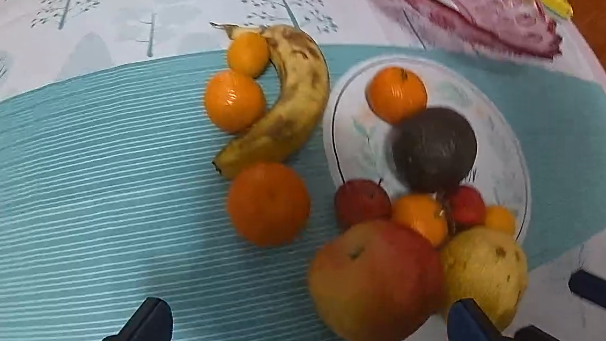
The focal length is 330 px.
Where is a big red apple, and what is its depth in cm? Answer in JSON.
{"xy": [374, 281], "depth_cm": 14.5}
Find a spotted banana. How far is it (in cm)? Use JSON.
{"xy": [289, 101], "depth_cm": 20.2}
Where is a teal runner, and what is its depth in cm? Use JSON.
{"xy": [39, 221], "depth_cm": 17.1}
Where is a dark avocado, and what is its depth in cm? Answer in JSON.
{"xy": [434, 147], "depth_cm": 19.1}
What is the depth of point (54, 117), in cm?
19.4
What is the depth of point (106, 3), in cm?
23.8
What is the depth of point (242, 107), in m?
0.191
